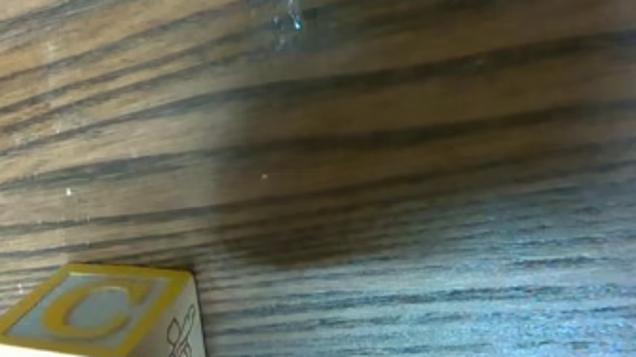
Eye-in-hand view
Distance of point 496,225 from the lens? Answer in a sentence.
Answer:
That's 10.4 cm.
From the viewpoint of this shot, is point 88,312 under 21 cm away?
Answer:
Yep
Point 202,169 is how far from the camera? Tell me briefly.
Answer:
Depth: 11.0 cm.
How far away from the viewer does point 84,236 sit? Tell me briefly.
Answer:
About 12.0 cm from the camera.
How far away does point 445,270 sit from the point where this was shot? Answer in a sentence.
Answer:
I'd estimate 10.9 cm.
Can you tell how far point 591,225 is from the camera? Answer in a sentence.
Answer:
I'd say 10.2 cm.
